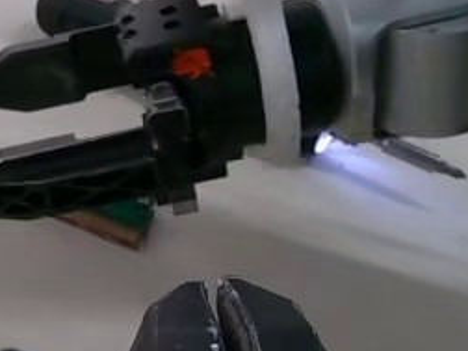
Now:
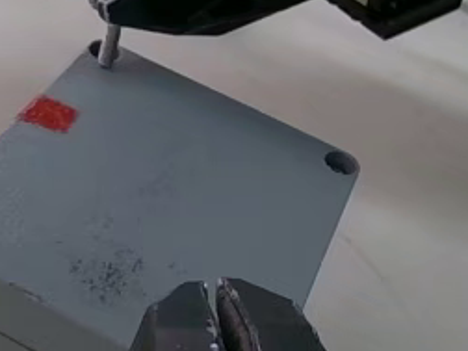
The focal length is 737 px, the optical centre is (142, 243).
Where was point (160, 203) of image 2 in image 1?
out of view
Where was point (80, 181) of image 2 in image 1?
out of view
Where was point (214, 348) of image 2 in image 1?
on the gripper
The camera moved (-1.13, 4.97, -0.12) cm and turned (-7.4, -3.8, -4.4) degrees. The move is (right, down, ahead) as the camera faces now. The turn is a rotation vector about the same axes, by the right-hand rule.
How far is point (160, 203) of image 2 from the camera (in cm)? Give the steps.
Same point in image 1: out of view, so can't triangulate
Estimated depth: about 15.0 cm
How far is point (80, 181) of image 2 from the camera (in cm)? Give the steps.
Same point in image 1: out of view, so can't triangulate
Estimated depth: about 14.9 cm
